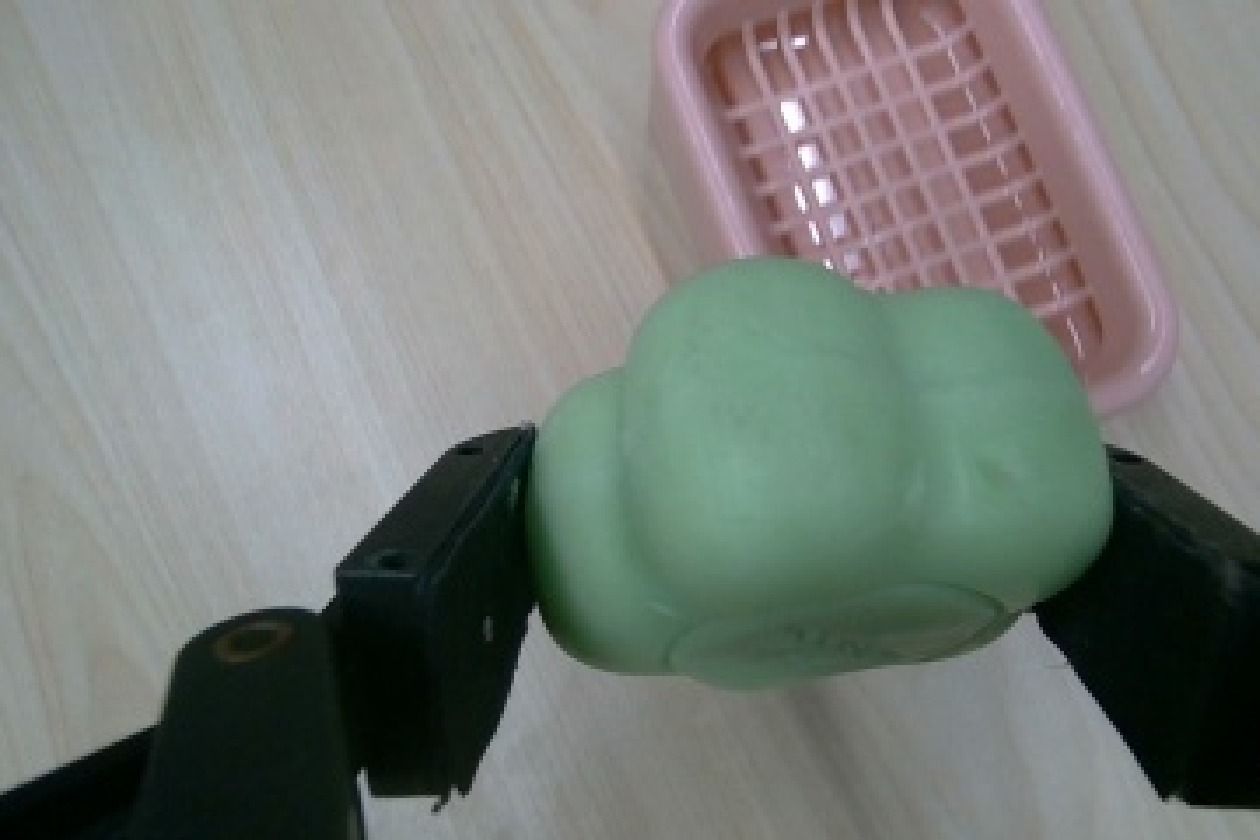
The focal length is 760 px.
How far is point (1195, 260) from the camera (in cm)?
19.6
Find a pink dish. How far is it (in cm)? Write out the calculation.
Position in the image: (922, 159)
Endpoints: (684, 206), (1128, 206)
Size in pixels = 1128 - 684 = 444 px
Physical size ≈ 10.0 cm
Depth = focal length · physical size / size in pixels = 760 · 10.0 / 444 = 17.1 cm
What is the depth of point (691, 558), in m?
0.07
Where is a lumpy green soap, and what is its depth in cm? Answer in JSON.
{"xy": [820, 470], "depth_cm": 6.6}
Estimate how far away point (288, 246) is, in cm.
18.5
